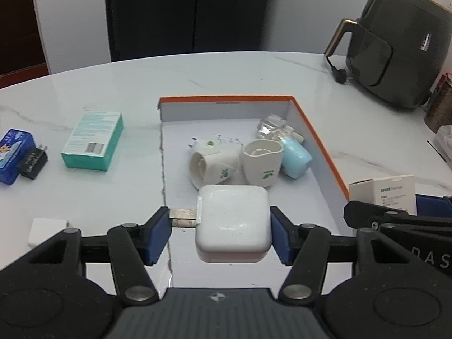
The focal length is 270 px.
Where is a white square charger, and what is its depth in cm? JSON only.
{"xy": [233, 232], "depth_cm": 12.9}
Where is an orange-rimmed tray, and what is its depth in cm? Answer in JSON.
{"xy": [321, 154], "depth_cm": 37.7}
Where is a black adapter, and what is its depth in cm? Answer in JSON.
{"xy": [35, 160], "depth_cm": 33.3}
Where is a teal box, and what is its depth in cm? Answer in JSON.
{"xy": [93, 140], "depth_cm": 35.8}
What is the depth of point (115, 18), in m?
1.132
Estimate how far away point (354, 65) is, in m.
0.606
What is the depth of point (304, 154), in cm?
36.4
